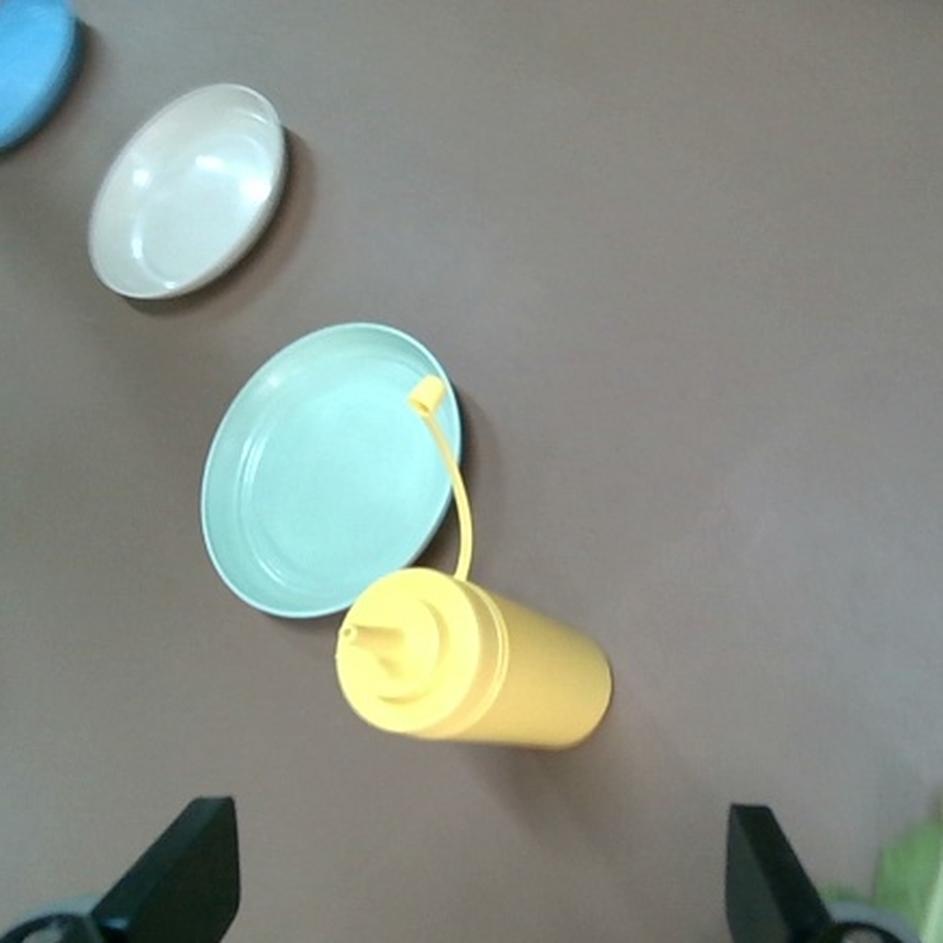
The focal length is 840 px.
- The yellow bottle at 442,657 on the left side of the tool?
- yep
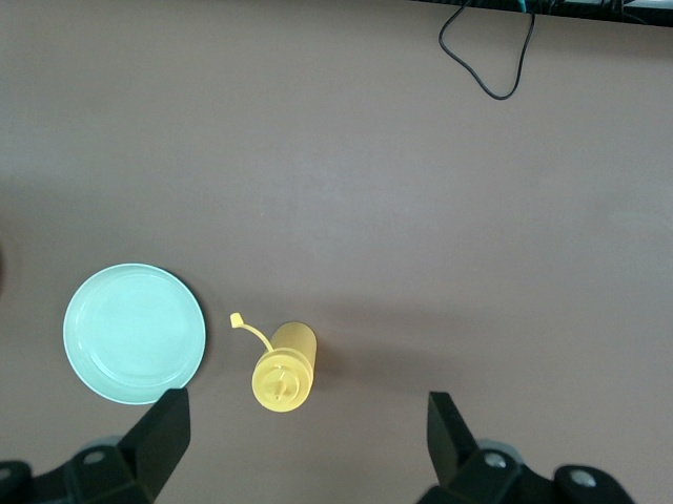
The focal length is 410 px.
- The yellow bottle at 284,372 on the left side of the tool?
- yep
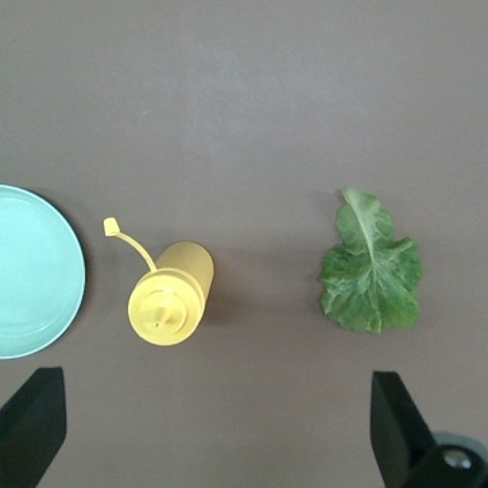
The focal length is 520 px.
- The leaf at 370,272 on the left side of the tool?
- nope
